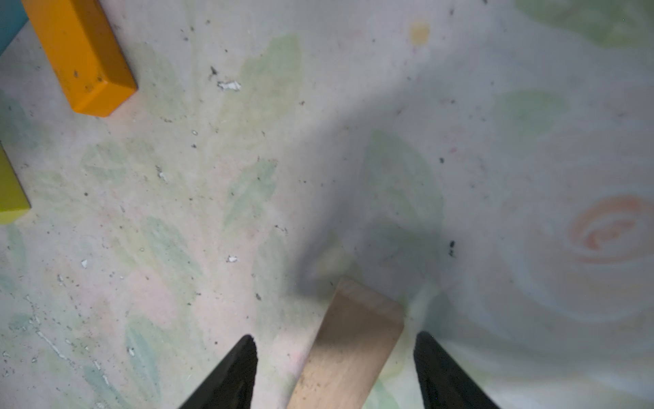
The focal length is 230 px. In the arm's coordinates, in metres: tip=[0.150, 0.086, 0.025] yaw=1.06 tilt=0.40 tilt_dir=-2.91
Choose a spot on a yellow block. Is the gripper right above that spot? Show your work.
Yellow block: at (71, 24)
Spot straight below the gripper: (334, 335)
Offset right in the image ≈ -0.124 m
Offset up in the image ≈ 0.127 m
Image right, in the arm's axes = (cos(yaw), sin(yaw)) = (cos(1.06), sin(1.06)) = (0.489, 0.872)
Image up, in the arm's axes = (-sin(yaw), cos(yaw)) = (-0.872, 0.489)
Move = offset right × image right + offset up × image up = -0.124 × (0.489, 0.872) + 0.127 × (-0.872, 0.489) = (-0.171, -0.046) m
Goal = tip + move = (0.150, 0.086) + (-0.171, -0.046) = (-0.021, 0.040) m
Distance to move = √((-0.171)² + (-0.046)²) = 0.177 m
Lined up (within 0.02 m)? 0.177 ≥ 0.02, so no
